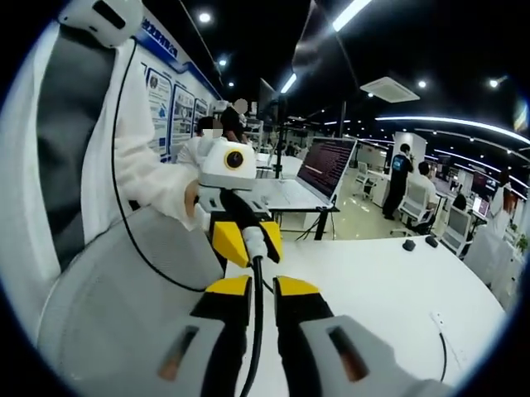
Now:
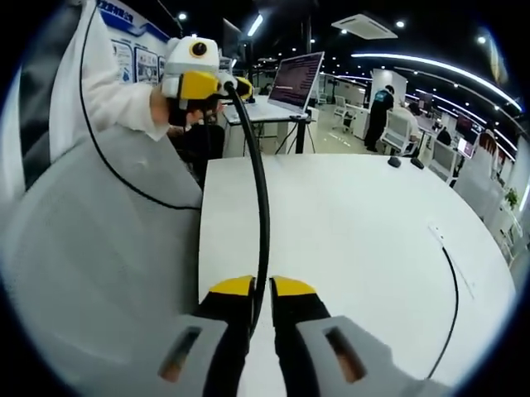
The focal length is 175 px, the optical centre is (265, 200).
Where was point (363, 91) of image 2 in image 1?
[384, 154]
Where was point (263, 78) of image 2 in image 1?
[291, 136]
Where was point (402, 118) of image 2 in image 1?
[421, 186]
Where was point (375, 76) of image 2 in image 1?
[397, 139]
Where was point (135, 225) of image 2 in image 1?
[162, 308]
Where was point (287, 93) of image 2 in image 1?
[316, 177]
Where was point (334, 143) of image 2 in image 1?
[354, 209]
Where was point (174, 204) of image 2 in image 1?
[197, 288]
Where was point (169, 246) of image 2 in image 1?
hidden
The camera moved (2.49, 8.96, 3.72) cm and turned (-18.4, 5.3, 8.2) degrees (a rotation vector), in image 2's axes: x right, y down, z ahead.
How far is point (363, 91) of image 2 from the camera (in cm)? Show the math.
Match in image 1: (384, 154)
Lens distortion: too large to triangulate
Estimated depth ~ 410.1 cm
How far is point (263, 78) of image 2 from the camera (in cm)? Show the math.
Match in image 1: (291, 136)
Lens distortion: too large to triangulate
Estimated depth ~ 441.1 cm
